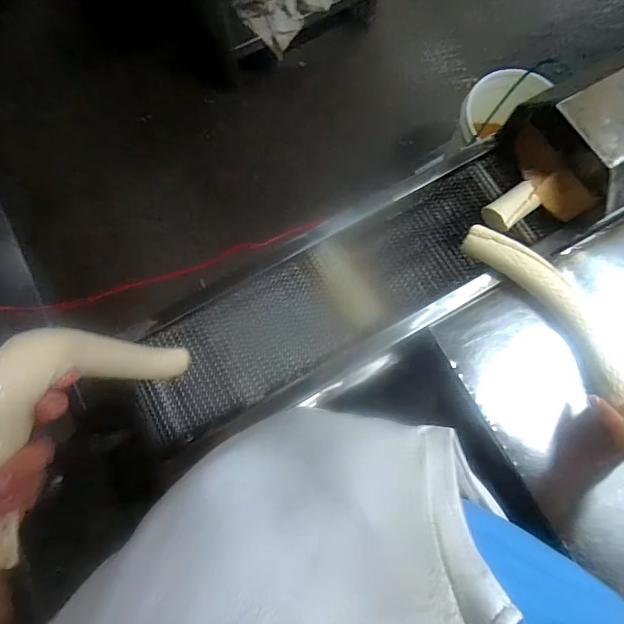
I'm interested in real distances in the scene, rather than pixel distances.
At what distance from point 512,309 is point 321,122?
5.048 ft

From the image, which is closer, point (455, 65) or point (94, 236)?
point (94, 236)

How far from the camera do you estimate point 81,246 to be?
1499mm

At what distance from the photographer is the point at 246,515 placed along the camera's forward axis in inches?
9.88

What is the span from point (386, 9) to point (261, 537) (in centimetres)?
201.2

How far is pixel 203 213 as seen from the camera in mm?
1835

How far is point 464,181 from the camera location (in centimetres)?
66.2

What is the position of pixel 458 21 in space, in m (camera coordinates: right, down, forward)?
(0.647, -1.281, 1.705)

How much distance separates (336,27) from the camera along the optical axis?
1588 mm

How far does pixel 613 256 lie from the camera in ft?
2.005

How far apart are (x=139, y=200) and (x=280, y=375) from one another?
137.5 centimetres

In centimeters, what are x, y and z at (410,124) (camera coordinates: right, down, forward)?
(46.9, -89.2, 183.6)

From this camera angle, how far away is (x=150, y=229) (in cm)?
172.1

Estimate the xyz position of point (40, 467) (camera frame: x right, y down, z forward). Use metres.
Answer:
(-0.193, 0.110, 0.275)

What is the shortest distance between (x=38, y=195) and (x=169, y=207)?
0.491 m

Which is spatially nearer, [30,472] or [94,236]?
[30,472]

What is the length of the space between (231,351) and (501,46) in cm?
202.0

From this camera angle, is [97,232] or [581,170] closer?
[581,170]

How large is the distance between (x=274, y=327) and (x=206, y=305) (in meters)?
0.115

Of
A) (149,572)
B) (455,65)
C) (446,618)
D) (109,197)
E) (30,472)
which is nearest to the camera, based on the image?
(446,618)

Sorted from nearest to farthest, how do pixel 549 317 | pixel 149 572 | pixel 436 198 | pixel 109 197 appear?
pixel 149 572 → pixel 549 317 → pixel 436 198 → pixel 109 197

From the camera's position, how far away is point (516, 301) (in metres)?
0.566

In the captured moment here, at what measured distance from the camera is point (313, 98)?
5.657 ft
